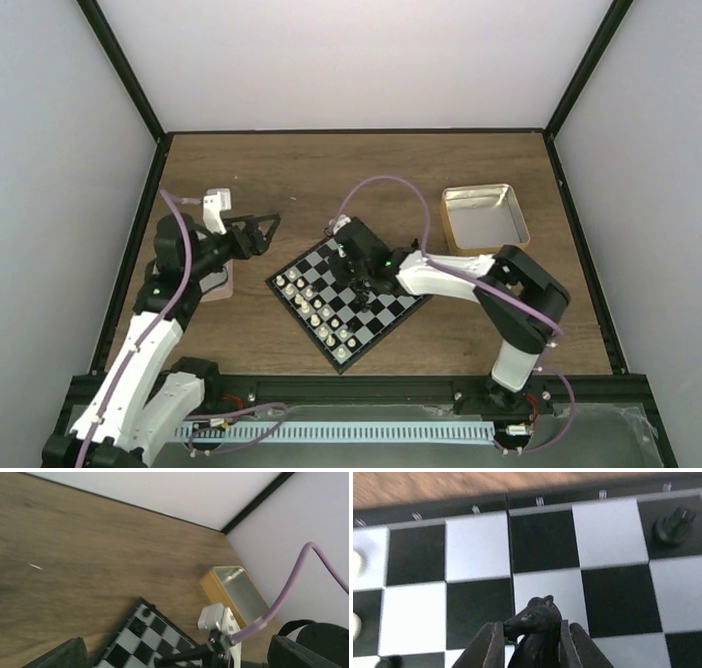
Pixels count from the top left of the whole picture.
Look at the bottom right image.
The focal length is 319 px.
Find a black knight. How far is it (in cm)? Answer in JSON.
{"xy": [531, 658], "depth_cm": 8.6}
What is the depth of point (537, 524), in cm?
15.9
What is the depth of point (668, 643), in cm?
13.4
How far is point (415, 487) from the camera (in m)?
0.193
